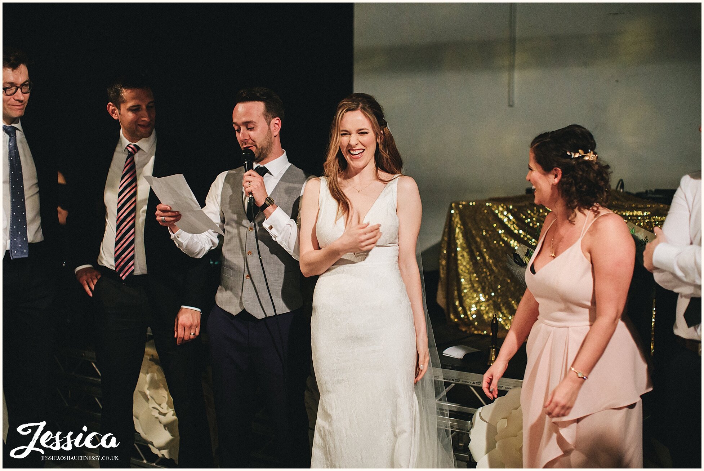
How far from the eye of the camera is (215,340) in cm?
265

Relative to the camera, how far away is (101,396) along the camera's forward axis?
328cm

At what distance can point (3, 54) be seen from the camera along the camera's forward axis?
9.14 ft

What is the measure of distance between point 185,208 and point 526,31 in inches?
160

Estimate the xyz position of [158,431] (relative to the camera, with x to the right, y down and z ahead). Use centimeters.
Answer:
(-107, 108, 324)

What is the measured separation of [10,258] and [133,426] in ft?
3.41

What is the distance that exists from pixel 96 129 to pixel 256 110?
1.56m

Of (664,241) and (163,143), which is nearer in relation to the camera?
(664,241)

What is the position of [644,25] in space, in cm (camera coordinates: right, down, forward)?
(246, -177, 491)

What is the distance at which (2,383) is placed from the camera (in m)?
2.99

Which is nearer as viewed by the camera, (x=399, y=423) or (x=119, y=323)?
(x=399, y=423)

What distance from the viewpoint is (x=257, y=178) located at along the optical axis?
2.50m

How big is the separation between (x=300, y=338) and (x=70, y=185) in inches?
83.5

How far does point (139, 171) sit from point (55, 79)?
1.29 meters

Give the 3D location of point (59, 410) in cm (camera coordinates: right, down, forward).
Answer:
(-191, 114, 381)

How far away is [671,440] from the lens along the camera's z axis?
7.02 feet

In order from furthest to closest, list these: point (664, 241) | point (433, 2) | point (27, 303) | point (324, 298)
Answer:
point (433, 2) > point (27, 303) > point (324, 298) > point (664, 241)

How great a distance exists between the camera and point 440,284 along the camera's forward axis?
15.0 feet

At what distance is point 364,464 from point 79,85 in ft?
9.68

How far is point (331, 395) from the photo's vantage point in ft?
7.84

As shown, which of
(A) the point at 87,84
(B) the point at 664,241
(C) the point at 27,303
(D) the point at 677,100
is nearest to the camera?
(B) the point at 664,241

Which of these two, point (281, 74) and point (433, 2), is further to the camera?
point (433, 2)

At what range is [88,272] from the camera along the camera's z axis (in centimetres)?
297
